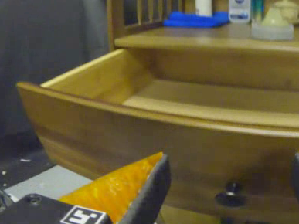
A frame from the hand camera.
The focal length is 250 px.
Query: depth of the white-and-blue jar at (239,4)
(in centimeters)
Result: 56.6 centimeters
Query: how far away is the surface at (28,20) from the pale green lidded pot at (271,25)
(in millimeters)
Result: 998 millimeters
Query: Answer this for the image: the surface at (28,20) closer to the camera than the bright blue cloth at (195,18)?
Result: no
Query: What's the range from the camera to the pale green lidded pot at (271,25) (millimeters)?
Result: 350 millimeters
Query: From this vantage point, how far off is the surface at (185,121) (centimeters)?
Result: 16.9 centimeters
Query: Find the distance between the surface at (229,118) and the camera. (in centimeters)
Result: 37.0 centimeters
